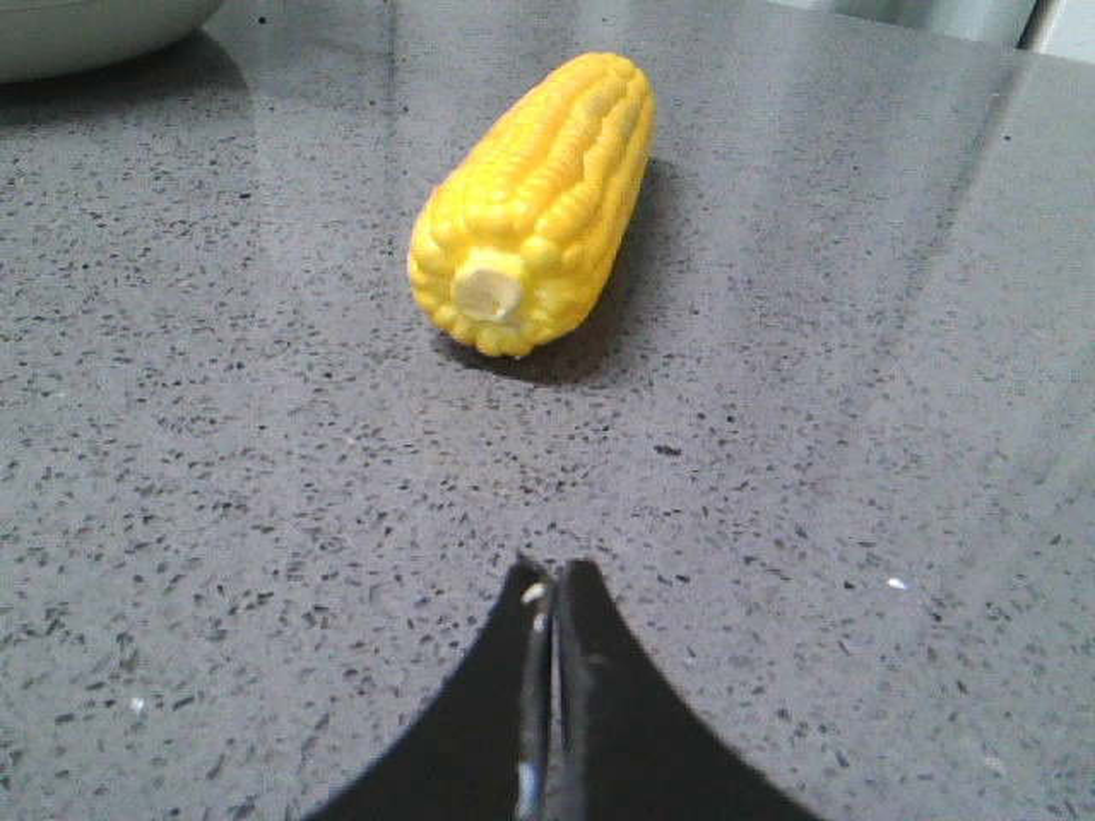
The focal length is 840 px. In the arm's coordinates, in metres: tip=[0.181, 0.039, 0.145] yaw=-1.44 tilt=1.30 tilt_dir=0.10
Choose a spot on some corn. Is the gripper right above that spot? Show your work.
Corn: pixel (539, 195)
Spot straight below the gripper: (535, 757)
Error right in the image ≈ -0.004 m
Error up in the image ≈ 0.108 m
Image right, in the arm's axes = (cos(yaw), sin(yaw)) = (cos(-1.44), sin(-1.44)) = (0.130, -0.991)
Image up, in the arm's axes = (-sin(yaw), cos(yaw)) = (0.991, 0.130)
Move = error right × image right + error up × image up = -0.004 × (0.130, -0.991) + 0.108 × (0.991, 0.130) = (0.107, 0.018) m
Goal = tip + move = (0.181, 0.039) + (0.107, 0.018) = (0.288, 0.057) m
Length of the move = √(0.107² + 0.018²) = 0.109 m
Lined up (within 0.02 m)? 0.109 ≥ 0.02, so no
